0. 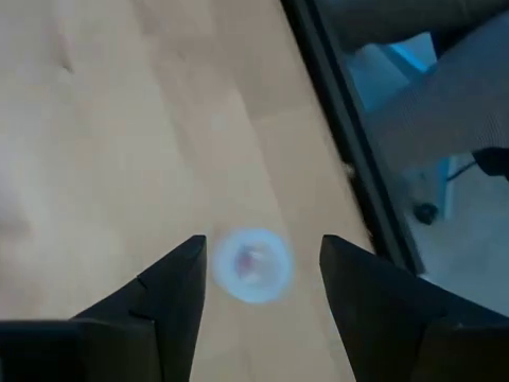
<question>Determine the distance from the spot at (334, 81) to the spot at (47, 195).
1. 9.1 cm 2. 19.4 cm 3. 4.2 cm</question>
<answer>2. 19.4 cm</answer>
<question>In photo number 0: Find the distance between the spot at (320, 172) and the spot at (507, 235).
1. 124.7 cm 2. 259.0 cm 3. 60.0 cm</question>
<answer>1. 124.7 cm</answer>
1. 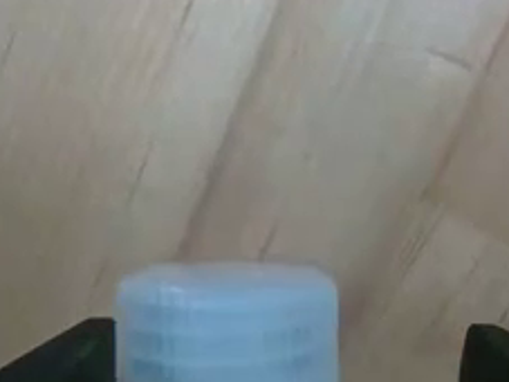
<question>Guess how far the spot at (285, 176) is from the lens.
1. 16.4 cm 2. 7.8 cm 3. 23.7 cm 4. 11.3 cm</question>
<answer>4. 11.3 cm</answer>
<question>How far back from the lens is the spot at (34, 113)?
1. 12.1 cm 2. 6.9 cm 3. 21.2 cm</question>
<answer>1. 12.1 cm</answer>
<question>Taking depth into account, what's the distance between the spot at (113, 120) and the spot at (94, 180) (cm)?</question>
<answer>1.1 cm</answer>
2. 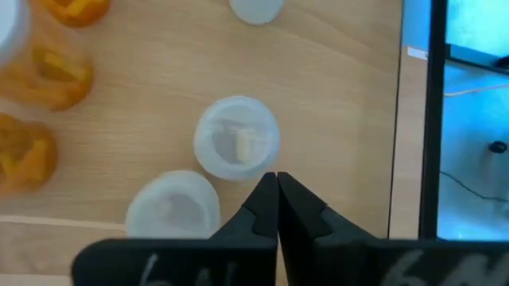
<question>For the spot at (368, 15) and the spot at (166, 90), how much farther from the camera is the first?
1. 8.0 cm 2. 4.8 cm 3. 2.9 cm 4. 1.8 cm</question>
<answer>3. 2.9 cm</answer>
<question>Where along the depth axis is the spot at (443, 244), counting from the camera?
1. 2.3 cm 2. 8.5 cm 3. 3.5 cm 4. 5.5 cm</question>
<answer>3. 3.5 cm</answer>
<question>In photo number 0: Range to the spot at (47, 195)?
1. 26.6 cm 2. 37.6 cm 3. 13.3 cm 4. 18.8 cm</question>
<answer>4. 18.8 cm</answer>
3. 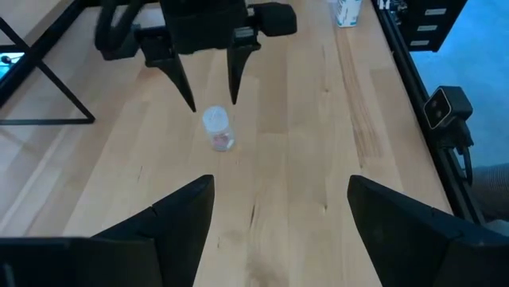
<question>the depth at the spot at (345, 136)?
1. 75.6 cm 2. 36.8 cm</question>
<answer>2. 36.8 cm</answer>
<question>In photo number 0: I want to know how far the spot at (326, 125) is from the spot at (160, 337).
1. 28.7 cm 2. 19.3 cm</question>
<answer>2. 19.3 cm</answer>
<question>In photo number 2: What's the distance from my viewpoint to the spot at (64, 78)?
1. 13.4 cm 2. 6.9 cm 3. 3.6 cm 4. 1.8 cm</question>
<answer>1. 13.4 cm</answer>
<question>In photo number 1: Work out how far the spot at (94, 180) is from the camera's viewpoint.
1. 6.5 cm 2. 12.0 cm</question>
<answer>2. 12.0 cm</answer>
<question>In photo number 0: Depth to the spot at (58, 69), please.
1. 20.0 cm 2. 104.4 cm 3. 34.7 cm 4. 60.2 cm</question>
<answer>1. 20.0 cm</answer>
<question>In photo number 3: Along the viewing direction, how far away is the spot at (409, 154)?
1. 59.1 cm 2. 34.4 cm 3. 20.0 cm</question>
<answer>2. 34.4 cm</answer>
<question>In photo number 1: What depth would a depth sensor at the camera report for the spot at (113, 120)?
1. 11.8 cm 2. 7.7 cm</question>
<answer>1. 11.8 cm</answer>
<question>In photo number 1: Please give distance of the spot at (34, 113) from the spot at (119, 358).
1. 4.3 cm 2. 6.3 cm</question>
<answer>1. 4.3 cm</answer>
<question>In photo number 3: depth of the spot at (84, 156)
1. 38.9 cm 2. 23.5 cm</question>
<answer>1. 38.9 cm</answer>
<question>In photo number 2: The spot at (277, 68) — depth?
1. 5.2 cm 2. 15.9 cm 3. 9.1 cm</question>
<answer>2. 15.9 cm</answer>
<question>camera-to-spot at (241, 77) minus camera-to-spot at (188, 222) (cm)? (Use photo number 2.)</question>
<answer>2.3 cm</answer>
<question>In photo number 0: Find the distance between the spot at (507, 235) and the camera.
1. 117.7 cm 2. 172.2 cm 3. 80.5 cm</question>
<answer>1. 117.7 cm</answer>
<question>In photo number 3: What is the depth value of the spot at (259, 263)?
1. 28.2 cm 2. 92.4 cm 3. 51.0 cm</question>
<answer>1. 28.2 cm</answer>
